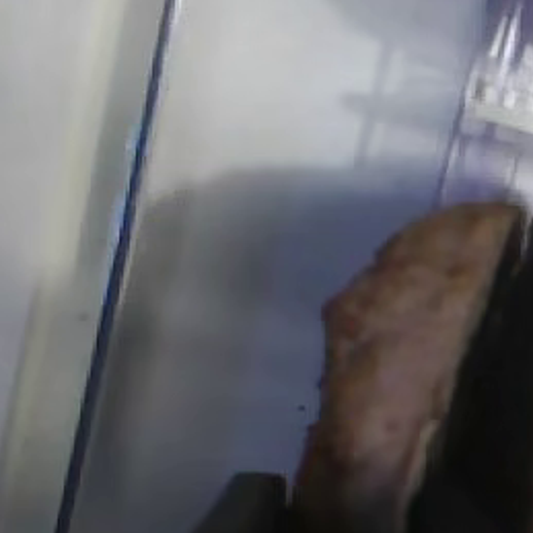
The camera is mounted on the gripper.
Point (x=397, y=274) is 7.9 cm above the table.
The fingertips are 8.0 cm off the table.
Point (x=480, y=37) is 0.0 cm above the table.
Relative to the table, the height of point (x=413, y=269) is 7.8 cm.
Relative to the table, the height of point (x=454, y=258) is 7.6 cm.
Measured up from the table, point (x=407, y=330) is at 8.3 cm.
